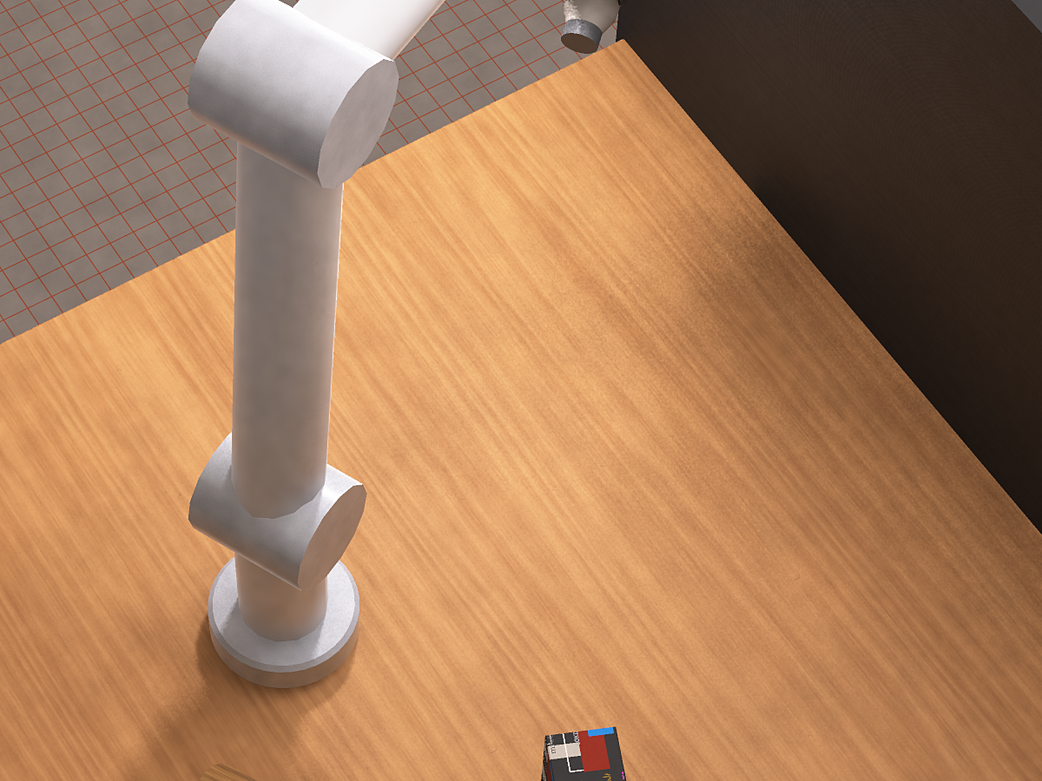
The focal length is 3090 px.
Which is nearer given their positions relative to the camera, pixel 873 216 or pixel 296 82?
pixel 296 82

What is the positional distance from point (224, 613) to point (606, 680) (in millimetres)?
312

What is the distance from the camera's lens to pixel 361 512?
238.1 centimetres

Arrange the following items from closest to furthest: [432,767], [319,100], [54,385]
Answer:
[319,100]
[432,767]
[54,385]

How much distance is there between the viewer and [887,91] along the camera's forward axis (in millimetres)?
2468

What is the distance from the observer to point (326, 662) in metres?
2.469

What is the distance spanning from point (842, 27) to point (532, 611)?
1.759ft

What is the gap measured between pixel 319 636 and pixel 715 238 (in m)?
0.542

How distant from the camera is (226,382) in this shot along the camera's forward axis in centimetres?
264.2

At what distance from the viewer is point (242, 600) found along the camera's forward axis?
96.28 inches

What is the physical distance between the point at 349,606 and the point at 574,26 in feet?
1.633

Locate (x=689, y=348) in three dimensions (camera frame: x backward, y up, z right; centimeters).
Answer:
(-267.8, 3.6, 14.5)

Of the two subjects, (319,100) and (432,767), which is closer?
(319,100)

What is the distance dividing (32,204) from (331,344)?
1685 millimetres

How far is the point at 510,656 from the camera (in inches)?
98.75

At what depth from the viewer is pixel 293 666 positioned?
96.78 inches

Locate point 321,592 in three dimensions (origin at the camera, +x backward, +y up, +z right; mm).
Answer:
(-2443, -159, -157)

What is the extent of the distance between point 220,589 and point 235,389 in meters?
0.314

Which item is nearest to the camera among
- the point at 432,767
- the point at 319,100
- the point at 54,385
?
the point at 319,100

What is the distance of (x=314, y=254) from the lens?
2.077 metres

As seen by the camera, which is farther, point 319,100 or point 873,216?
point 873,216

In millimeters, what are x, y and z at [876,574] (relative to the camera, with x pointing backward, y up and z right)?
(-2562, -153, 294)

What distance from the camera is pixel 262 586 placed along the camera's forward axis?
2.398 m
